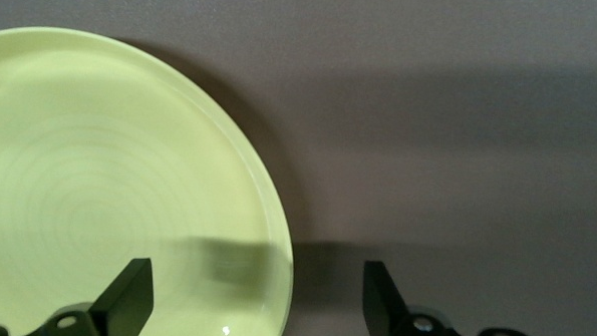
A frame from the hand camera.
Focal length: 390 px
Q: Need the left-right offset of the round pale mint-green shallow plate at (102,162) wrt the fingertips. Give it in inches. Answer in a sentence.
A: The arm's lateral step to align the jaws with the round pale mint-green shallow plate at (102,162) is 2.8 inches left.
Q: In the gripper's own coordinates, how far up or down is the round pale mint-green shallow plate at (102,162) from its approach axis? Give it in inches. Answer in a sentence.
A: In the end effector's frame, the vertical correction needed to align with the round pale mint-green shallow plate at (102,162) is 1.8 inches up.
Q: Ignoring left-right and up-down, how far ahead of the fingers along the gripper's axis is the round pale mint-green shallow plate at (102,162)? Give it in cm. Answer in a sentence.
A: The round pale mint-green shallow plate at (102,162) lies ahead of the gripper tips, along the gripper axis, by 1.1 centimeters.
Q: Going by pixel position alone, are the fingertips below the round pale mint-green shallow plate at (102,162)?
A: Yes.
